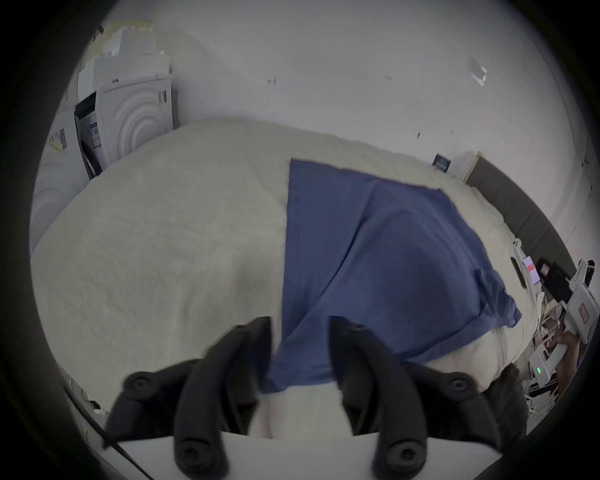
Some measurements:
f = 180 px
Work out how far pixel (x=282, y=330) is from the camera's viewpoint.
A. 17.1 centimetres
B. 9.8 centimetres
A
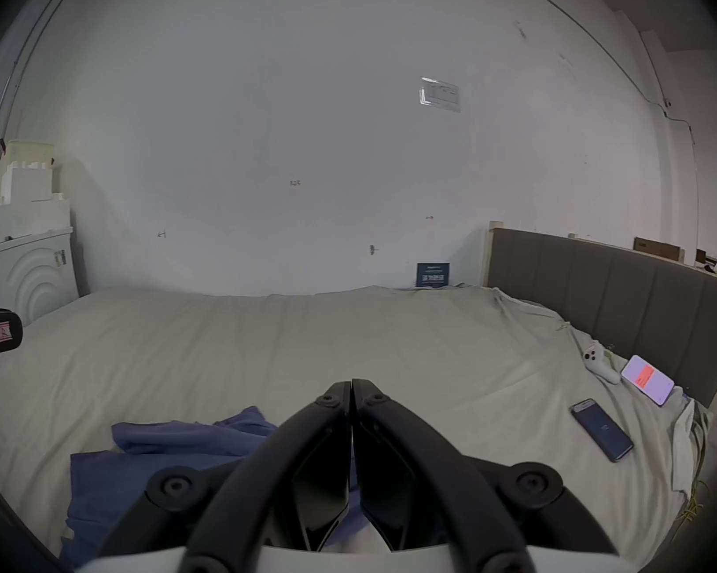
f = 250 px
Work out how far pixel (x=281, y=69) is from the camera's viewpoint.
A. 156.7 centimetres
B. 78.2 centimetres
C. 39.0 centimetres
B
